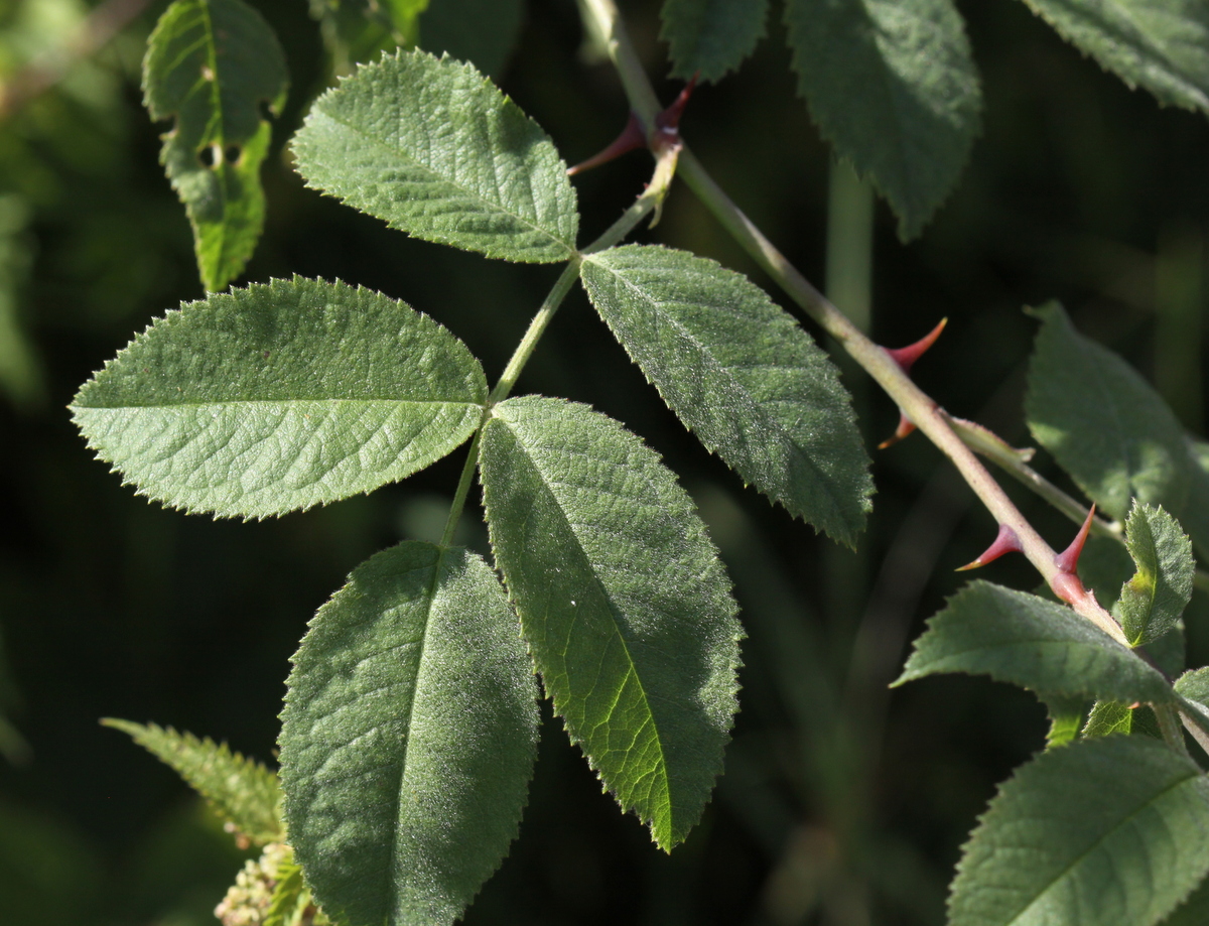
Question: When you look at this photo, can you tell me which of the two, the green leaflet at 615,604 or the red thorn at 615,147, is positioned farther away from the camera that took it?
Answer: The red thorn.

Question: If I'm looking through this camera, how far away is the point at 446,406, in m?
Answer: Approx. 0.117 m.

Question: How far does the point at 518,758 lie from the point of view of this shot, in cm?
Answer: Approx. 10.9 cm.

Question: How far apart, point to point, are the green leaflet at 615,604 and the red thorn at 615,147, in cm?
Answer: Approx. 4.1 cm.

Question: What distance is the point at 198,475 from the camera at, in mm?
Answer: Approx. 111 mm.

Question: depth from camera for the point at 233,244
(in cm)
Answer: Approx. 13.7 cm.

